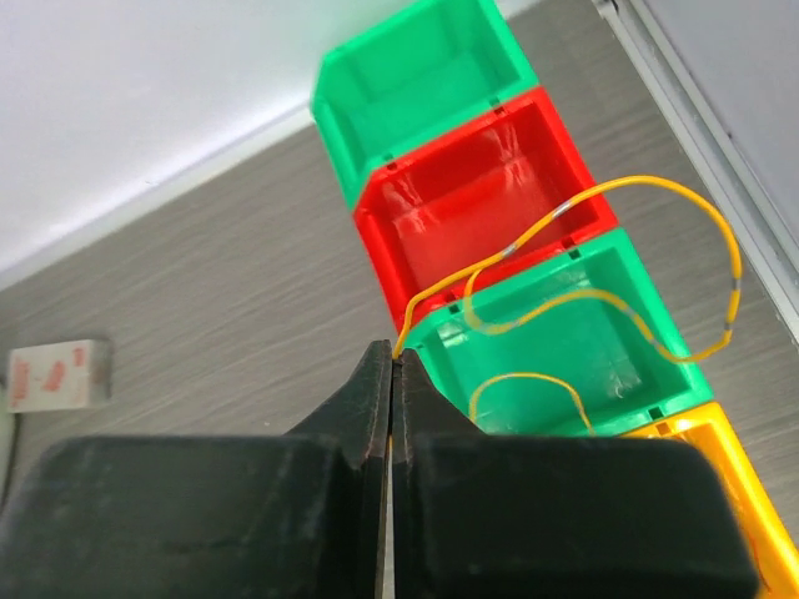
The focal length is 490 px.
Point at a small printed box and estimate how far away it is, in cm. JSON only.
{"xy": [59, 374], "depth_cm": 50.1}
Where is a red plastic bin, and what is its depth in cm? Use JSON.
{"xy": [451, 202], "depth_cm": 43.9}
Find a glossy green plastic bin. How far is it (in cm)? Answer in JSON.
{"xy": [433, 68], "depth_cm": 46.8}
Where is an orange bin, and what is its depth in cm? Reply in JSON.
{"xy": [703, 424], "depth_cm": 28.9}
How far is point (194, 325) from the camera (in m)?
0.497
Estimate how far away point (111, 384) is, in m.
0.513
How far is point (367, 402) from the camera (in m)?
0.098
